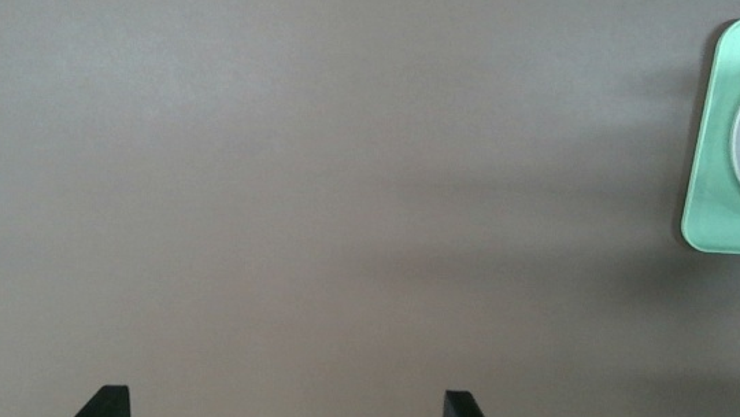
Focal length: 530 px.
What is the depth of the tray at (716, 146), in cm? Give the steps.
Physical size: about 24.4 cm
Edge pixels: (717, 41), (717, 253)
Size in pixels = 253 - 41 = 212 px
Depth = focal length * physical size / size in pixels = 530 * 24.4 / 212 = 61.0 cm
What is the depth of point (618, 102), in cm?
60.3
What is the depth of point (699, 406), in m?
0.672
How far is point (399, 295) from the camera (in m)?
0.646
